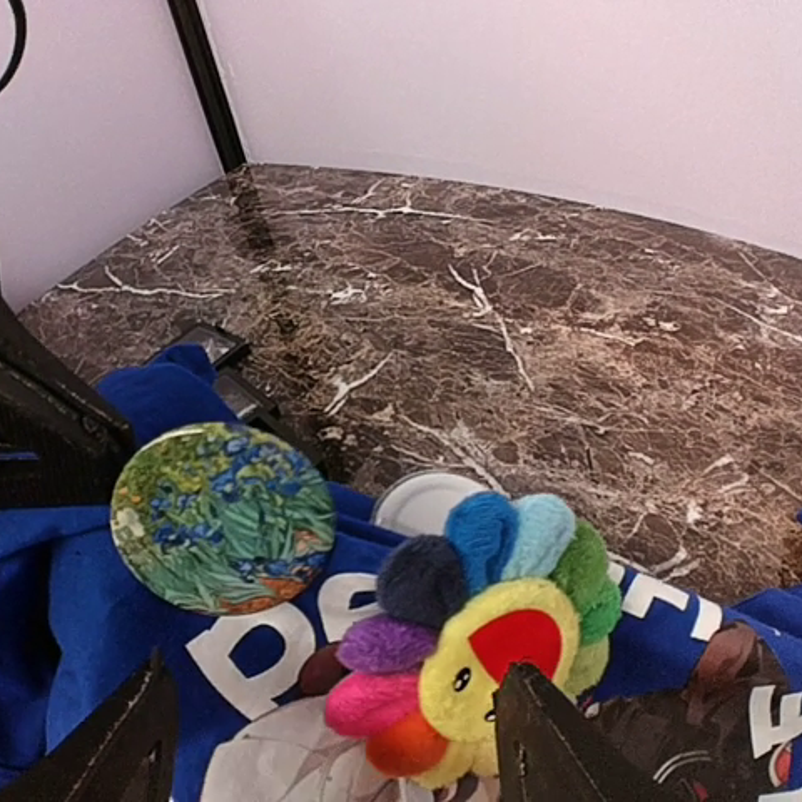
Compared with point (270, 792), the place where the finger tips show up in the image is higher.
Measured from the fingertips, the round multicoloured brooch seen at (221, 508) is 4 cm away.
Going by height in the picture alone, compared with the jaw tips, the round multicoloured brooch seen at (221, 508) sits higher.
